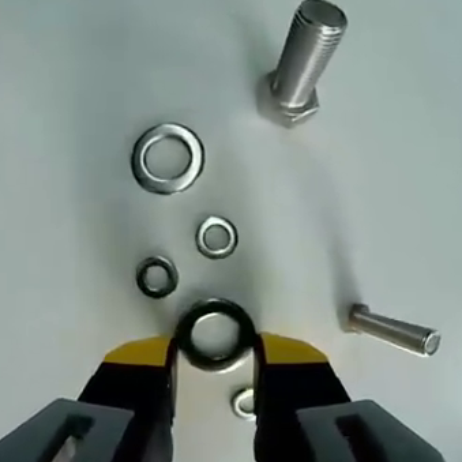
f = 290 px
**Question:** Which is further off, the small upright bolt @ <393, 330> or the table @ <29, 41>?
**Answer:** It's the table.

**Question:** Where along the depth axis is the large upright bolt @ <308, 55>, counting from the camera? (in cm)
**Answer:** It's 9.5 centimeters away.

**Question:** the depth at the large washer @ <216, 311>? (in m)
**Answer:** Its depth is about 0.126 meters.

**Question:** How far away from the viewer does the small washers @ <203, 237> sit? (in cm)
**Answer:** Roughly 13.4 centimeters.

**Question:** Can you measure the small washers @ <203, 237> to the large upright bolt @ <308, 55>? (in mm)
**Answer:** Approximately 92 millimeters.

